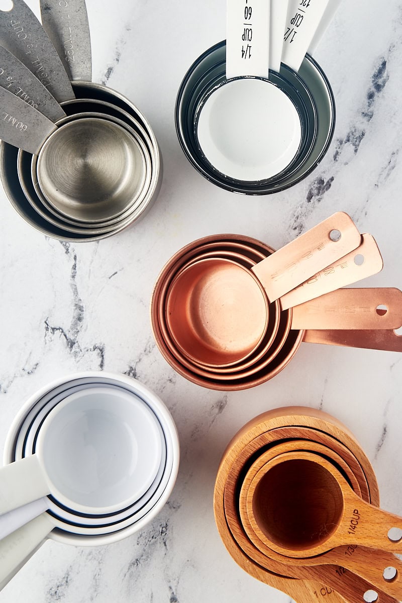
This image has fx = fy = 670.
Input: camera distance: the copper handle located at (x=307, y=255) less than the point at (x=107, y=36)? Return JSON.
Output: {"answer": true}
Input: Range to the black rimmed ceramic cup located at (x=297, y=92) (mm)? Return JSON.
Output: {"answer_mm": 385}
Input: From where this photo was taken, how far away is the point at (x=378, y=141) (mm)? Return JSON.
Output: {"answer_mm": 409}
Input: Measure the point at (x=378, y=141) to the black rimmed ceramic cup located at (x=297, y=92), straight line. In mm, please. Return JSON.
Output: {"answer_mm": 63}
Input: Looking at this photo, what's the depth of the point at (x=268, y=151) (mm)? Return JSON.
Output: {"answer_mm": 396}
